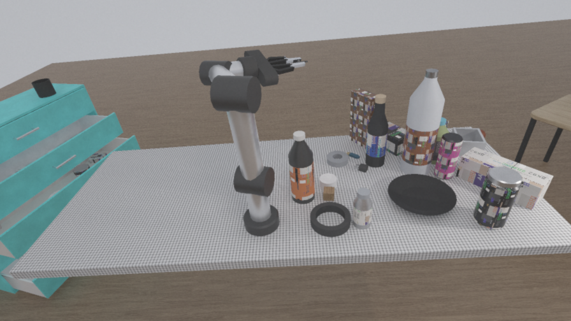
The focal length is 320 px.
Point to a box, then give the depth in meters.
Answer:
[485, 160], 0.871 meters

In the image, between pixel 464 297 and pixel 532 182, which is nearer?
pixel 532 182

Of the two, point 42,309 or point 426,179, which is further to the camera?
point 42,309

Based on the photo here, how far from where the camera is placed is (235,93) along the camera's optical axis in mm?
586

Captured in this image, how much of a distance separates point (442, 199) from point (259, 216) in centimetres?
49.4

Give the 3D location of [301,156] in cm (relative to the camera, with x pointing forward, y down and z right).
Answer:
(81.1, -0.9, 4.2)

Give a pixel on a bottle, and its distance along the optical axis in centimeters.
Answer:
(301, 170), 82.8 centimeters

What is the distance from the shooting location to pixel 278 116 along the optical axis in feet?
9.627

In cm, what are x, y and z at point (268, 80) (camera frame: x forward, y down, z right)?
(91.8, -23.3, -4.9)

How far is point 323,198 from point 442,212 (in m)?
0.306

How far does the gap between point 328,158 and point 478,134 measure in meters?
0.497

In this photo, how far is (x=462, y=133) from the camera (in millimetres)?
1065

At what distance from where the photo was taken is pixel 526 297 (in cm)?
131.9

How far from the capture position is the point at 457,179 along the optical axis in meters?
0.925

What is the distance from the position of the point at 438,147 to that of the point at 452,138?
9.7cm

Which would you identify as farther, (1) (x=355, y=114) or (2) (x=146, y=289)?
(2) (x=146, y=289)

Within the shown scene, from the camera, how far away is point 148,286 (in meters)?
1.515

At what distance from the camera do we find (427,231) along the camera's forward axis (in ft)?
2.542

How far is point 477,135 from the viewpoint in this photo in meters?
1.046
